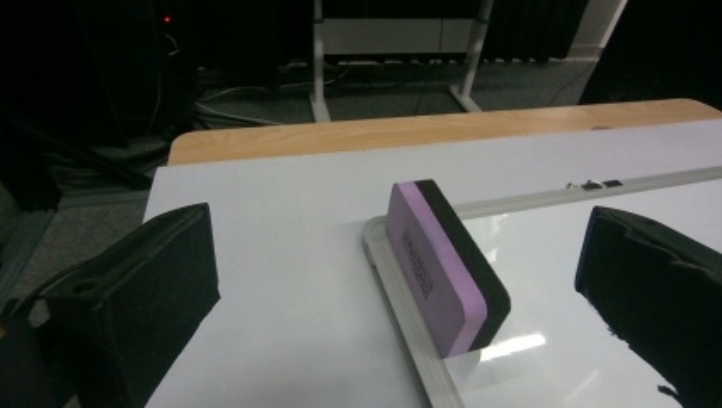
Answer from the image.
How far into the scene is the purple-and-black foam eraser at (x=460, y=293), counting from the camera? 18.7 cm.
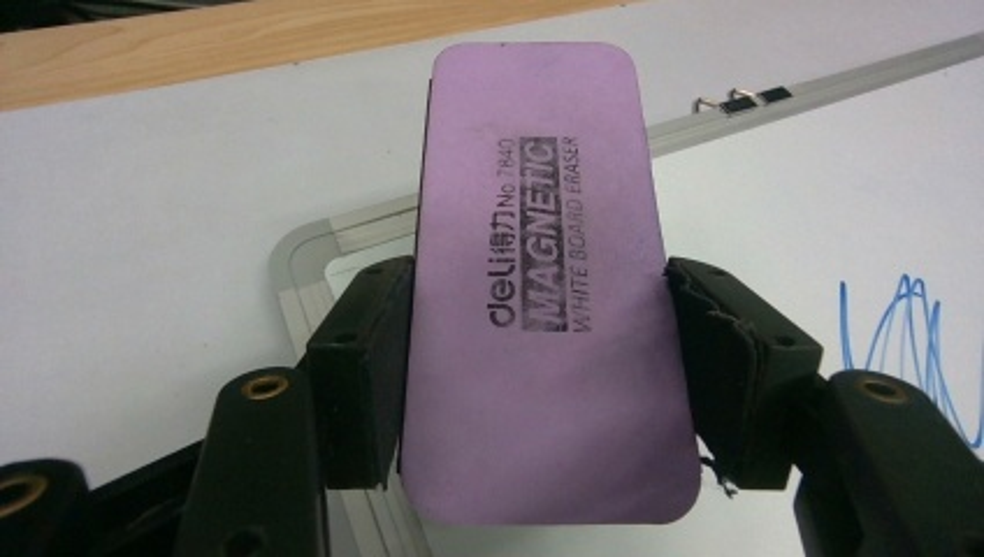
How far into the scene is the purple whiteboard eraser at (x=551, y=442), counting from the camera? 8.3 cm.
